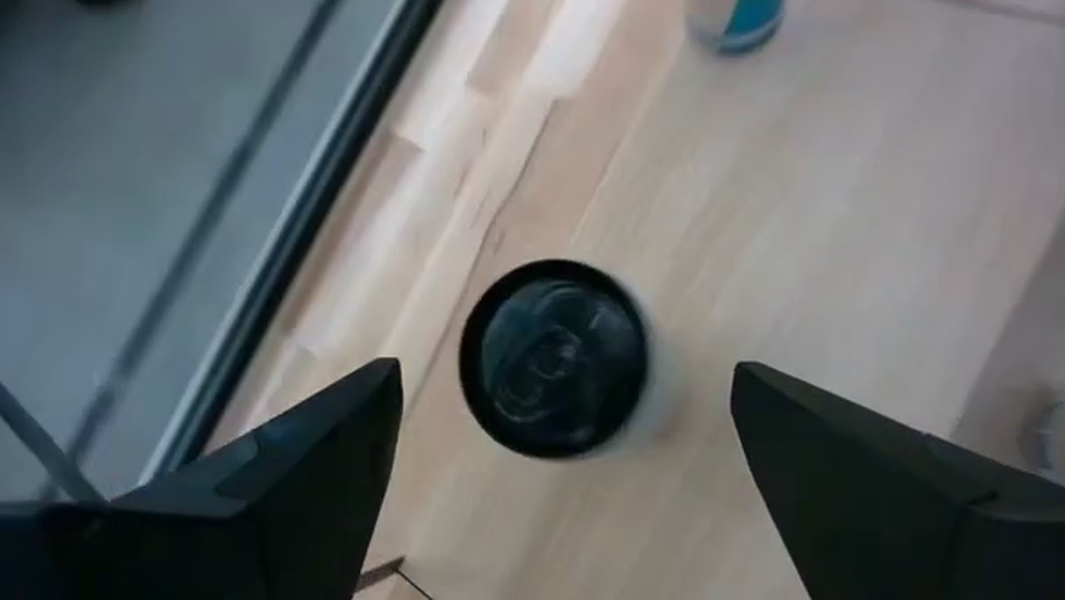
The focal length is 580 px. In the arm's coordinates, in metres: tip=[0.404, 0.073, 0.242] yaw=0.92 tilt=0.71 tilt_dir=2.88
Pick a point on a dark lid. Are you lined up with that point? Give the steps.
Dark lid: pixel (555, 349)
Spot straight below the gripper: (609, 405)
Gap right in the picture ≈ -0.014 m
Gap up in the picture ≈ 0.015 m
Picture right, in the arm's axes = (cos(yaw), sin(yaw)) = (cos(0.92), sin(0.92)) = (0.606, 0.796)
Picture up, in the arm's axes = (-sin(yaw), cos(yaw)) = (-0.796, 0.606)
Move = gap right · picture right + gap up · picture up = -0.014 · (0.606, 0.796) + 0.015 · (-0.796, 0.606) = (-0.020, -0.002) m
Goal = tip + move = (0.404, 0.073) + (-0.020, -0.002) = (0.384, 0.071) m
Distance to move = √((-0.020)² + (-0.002)²) = 0.02010 m
Lined up (within 0.02 m)? 0.02010 ≥ 0.02, so no
